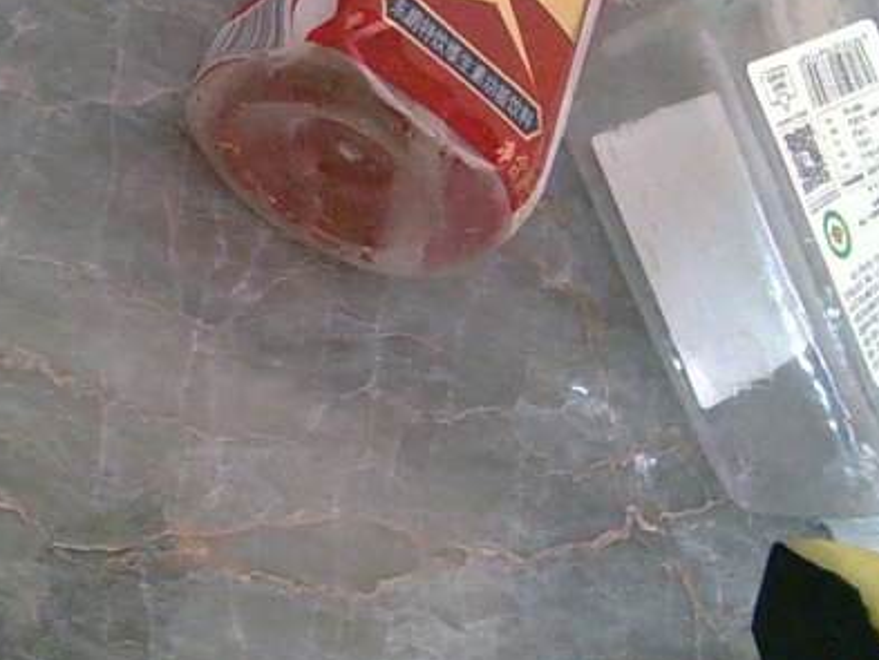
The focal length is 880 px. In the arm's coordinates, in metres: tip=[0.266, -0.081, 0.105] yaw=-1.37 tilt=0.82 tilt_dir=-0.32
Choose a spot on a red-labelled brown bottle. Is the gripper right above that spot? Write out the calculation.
Red-labelled brown bottle: pixel (435, 16)
Spot straight below the gripper: (104, 539)
Gap right in the image ≈ 0.038 m
Gap up in the image ≈ 0.090 m
Image right, in the arm's axes = (cos(yaw), sin(yaw)) = (cos(-1.37), sin(-1.37)) = (0.199, -0.980)
Image up, in the arm's axes = (-sin(yaw), cos(yaw)) = (0.980, 0.199)
Move = gap right × image right + gap up × image up = 0.038 × (0.199, -0.980) + 0.090 × (0.980, 0.199) = (0.096, -0.019) m
Goal = tip + move = (0.266, -0.081) + (0.096, -0.019) = (0.362, -0.100) m
Length of the move = √(0.096² + (-0.019)²) = 0.098 m
Lined up (within 0.02 m)? 0.098 ≥ 0.02, so no
